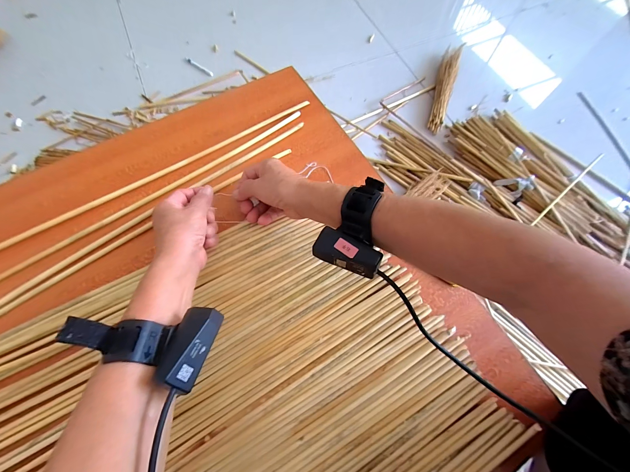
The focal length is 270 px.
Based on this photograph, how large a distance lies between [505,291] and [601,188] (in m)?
1.003

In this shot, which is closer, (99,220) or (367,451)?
(367,451)

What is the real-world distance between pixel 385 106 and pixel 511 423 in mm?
777

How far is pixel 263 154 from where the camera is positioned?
45.8 centimetres

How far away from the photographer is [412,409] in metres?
0.321

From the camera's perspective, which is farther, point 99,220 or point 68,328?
point 99,220

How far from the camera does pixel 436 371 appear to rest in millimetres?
337

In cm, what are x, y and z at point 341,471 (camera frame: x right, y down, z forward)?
(3.0, 26.4, 30.1)

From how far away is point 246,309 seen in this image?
360 millimetres

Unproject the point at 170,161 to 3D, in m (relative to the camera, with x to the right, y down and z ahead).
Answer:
(-0.246, -0.127, 0.456)

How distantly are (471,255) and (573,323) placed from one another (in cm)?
7.3

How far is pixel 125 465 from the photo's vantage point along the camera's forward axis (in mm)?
199

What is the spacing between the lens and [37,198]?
0.431 m

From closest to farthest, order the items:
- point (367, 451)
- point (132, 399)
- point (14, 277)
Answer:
point (132, 399) < point (367, 451) < point (14, 277)

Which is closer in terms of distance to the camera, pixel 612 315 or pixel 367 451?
pixel 612 315

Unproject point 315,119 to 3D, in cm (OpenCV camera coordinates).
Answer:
(0.1, -21.0, 48.2)

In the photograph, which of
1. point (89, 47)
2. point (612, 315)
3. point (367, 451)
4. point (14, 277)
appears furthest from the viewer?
point (89, 47)

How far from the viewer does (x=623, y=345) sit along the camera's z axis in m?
0.153

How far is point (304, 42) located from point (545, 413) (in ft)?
3.594

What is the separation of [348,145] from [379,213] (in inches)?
9.31

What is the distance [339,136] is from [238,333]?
0.356 meters

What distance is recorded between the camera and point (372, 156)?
29.47 inches

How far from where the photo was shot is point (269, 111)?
495mm
